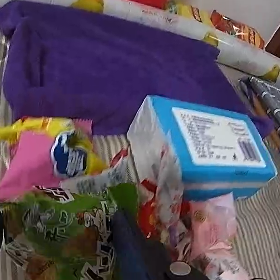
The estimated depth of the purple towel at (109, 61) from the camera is 38 cm.
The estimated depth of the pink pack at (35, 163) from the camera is 17 cm.
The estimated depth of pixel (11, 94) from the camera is 22 cm.
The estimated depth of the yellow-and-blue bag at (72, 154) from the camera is 18 cm.
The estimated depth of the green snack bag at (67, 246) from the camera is 10 cm.
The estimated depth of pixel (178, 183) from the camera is 18 cm.
